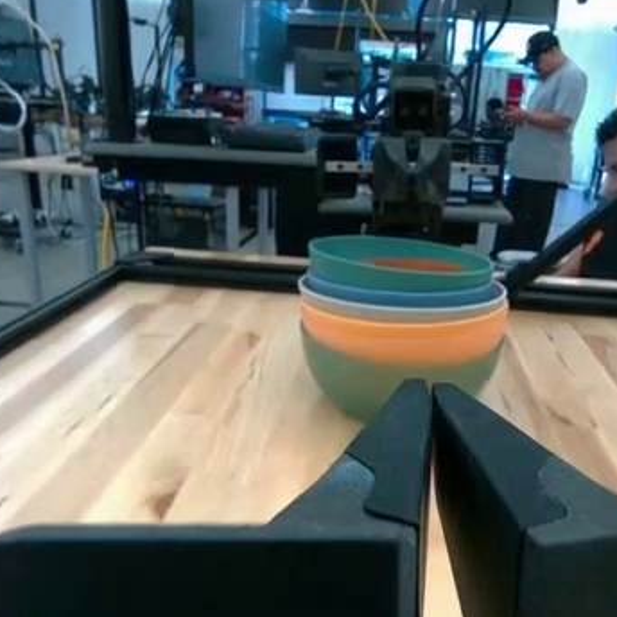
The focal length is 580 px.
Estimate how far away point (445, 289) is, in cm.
41.5
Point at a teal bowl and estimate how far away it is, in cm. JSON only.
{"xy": [357, 382], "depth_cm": 43.4}
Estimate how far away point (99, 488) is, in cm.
37.0
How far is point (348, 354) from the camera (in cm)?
42.5
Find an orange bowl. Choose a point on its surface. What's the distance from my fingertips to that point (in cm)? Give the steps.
Where the fingertips would meet: pixel (433, 409), depth ~ 11.0 cm
Orange bowl: pixel (443, 343), depth ~ 41.7 cm
Ahead = object depth - fingertip depth = 41.7 - 11.0 = 30.7 cm
Right of the fingertips ~ 3.6 cm
Down from the fingertips ~ 0.7 cm
Total distance = sqrt(ahead**2 + right**2 + down**2) = sqrt(30.7**2 + 3.6**2 + 0.7**2) = 30.9 cm
